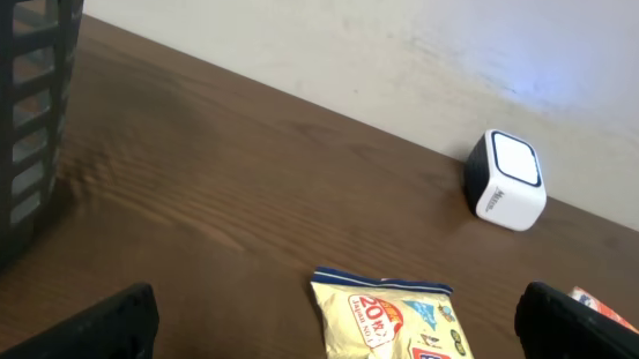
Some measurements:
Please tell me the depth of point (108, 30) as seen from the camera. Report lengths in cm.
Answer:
About 55.4 cm from the camera.
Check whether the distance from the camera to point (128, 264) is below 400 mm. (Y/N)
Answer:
Y
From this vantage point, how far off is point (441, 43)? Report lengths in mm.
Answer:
538 mm.
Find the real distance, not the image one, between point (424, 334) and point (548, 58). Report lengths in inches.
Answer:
Roughly 18.5 in in a straight line.
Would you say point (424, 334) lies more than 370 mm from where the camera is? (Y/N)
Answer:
N
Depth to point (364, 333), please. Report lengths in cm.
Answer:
Maybe 25.5 cm.
